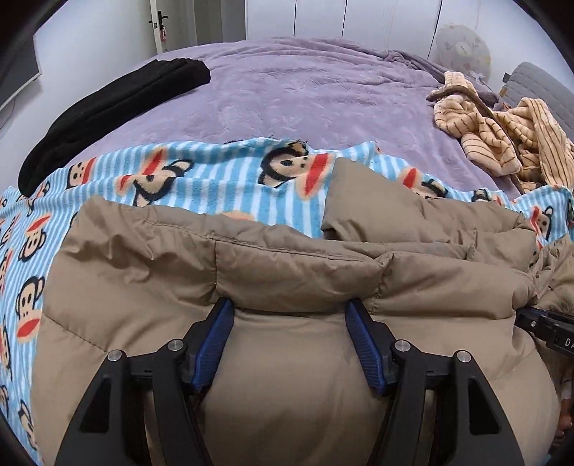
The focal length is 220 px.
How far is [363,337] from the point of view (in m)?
0.08

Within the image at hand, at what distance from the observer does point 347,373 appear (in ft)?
0.27

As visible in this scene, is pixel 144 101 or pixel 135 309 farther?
pixel 144 101

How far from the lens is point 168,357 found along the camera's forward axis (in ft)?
0.21

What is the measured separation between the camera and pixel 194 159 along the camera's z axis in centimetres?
18.8

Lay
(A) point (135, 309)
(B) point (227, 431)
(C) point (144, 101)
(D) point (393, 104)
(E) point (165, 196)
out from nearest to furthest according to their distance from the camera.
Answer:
(B) point (227, 431) → (A) point (135, 309) → (E) point (165, 196) → (C) point (144, 101) → (D) point (393, 104)

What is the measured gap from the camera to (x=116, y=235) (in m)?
0.11

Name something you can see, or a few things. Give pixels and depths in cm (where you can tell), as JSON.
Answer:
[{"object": "purple bedspread", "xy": [305, 97], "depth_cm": 31.3}, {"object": "blue-striped monkey-print fleece blanket", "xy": [201, 179], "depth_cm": 17.5}, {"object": "black folded garment", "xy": [108, 108]}, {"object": "tan quilted puffer jacket", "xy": [287, 272], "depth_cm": 10.1}]

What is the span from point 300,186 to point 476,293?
16.3 centimetres

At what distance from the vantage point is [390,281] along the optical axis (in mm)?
105

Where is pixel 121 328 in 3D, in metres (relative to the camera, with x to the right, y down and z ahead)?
(-0.100, 0.049, 0.096)

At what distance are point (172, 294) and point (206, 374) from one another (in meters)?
0.07

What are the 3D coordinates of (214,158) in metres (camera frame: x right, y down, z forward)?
(-0.070, -0.082, 0.190)

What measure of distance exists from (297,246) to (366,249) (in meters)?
0.04

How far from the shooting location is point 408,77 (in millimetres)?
507

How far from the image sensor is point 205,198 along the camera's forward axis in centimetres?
17.1

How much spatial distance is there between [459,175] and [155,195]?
394 mm
